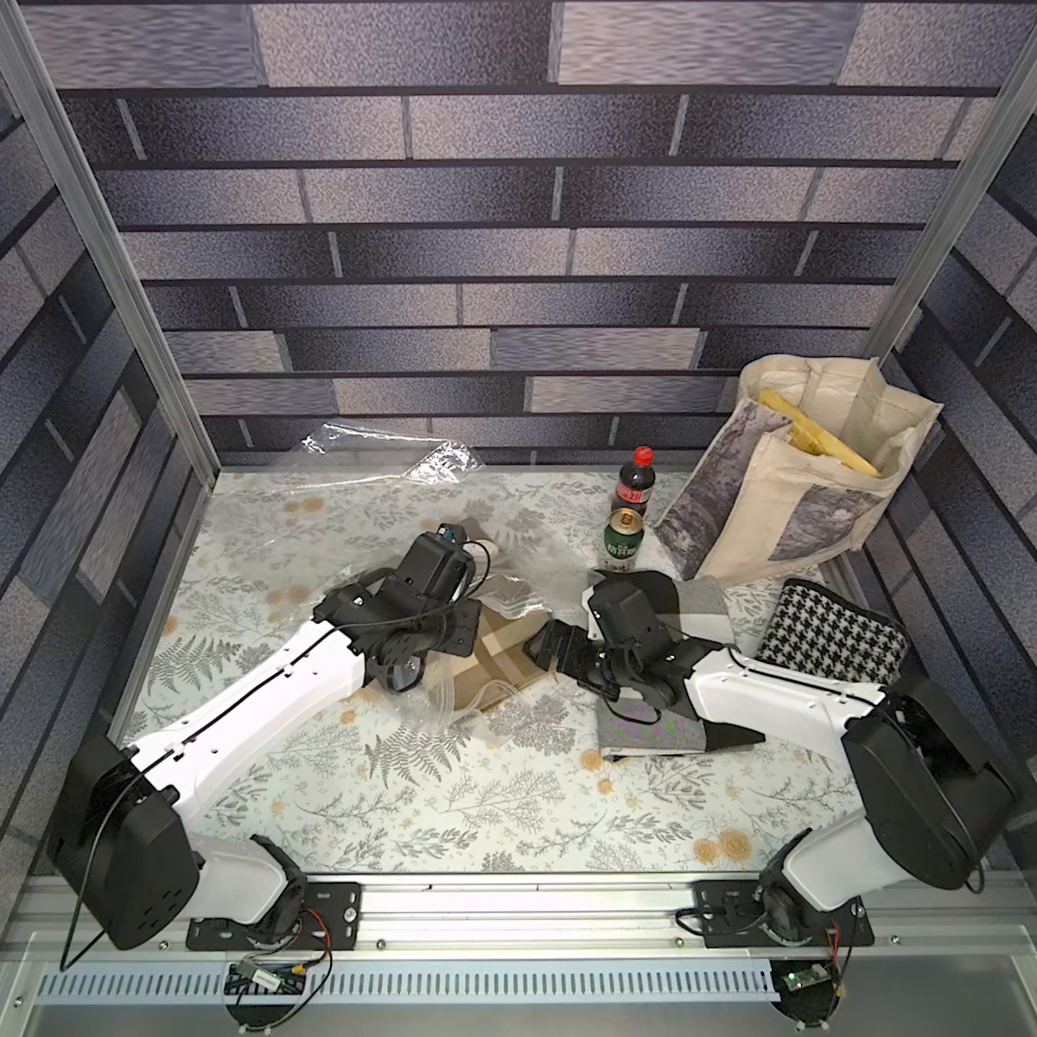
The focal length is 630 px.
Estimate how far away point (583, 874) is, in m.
0.793
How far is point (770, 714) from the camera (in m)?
0.558
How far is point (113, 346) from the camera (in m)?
0.967
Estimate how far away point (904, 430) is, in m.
0.888
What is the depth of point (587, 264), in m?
0.968
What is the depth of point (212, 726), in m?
0.459
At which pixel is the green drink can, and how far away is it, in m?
(624, 534), 0.992 m
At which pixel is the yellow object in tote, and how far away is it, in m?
(801, 432), 0.933 m
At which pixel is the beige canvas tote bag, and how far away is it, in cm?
(816, 447), 92.0 cm
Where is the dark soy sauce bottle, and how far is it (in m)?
(635, 486), 1.070 m
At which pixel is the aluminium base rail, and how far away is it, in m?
(964, 960), 0.763 m
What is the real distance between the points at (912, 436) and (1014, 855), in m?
0.557
